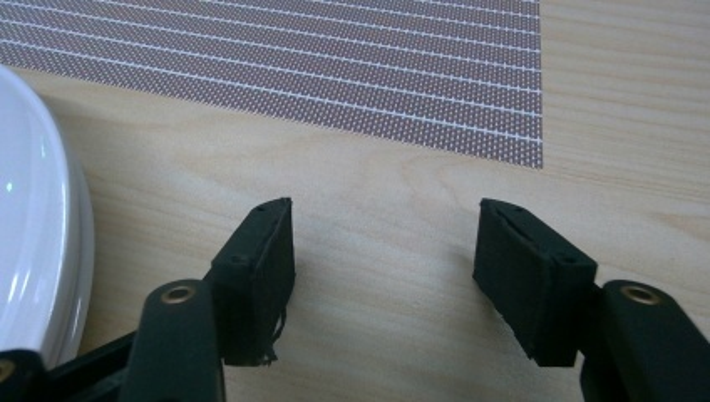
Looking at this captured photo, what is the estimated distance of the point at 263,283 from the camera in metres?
0.069

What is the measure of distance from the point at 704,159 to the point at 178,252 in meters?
0.180

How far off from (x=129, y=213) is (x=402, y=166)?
92 mm

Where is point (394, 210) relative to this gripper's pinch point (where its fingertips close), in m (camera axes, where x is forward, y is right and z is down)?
(0.005, 0.004, -0.003)

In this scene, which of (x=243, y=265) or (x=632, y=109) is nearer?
(x=243, y=265)

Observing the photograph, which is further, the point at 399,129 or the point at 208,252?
the point at 399,129

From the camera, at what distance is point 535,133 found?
0.133 m

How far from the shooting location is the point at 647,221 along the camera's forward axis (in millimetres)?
115

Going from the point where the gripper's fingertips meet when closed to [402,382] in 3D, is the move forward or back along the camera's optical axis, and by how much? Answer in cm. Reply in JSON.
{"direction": "back", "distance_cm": 2.0}

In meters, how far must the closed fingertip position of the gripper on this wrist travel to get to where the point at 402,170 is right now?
0.023

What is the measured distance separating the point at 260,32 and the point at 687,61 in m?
0.184

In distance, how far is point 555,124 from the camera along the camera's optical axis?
0.135m

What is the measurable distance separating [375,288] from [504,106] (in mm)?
88

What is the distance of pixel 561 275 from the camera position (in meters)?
0.063

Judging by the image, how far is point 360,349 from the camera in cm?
9.7

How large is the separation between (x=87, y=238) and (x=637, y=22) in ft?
0.756

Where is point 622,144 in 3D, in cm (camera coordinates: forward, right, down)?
(13.1, 9.7, -2.0)

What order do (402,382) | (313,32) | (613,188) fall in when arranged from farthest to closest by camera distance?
1. (313,32)
2. (613,188)
3. (402,382)

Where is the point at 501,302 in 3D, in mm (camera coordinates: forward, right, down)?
(80, 32, 22)

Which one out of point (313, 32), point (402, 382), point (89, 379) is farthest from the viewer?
point (313, 32)

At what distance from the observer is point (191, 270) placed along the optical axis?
0.108 metres

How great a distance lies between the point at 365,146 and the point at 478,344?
73mm

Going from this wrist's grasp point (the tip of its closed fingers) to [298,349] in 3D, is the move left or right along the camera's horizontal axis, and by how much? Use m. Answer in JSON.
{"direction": "left", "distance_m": 0.024}

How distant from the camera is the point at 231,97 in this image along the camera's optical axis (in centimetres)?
14.3

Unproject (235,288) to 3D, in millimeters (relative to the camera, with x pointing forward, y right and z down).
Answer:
(64, -21, 16)

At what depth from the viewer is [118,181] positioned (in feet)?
0.407

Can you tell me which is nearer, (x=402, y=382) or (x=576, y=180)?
(x=402, y=382)
